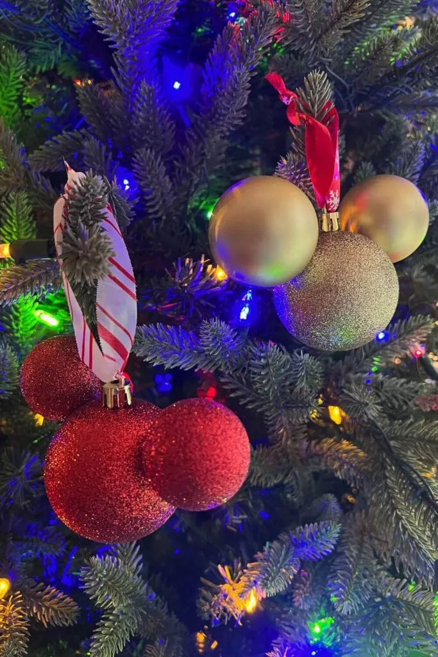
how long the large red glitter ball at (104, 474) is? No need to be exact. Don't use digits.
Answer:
six centimetres
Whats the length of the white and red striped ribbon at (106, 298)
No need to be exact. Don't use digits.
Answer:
nine centimetres
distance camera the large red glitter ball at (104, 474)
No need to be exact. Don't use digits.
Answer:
twenty-four centimetres
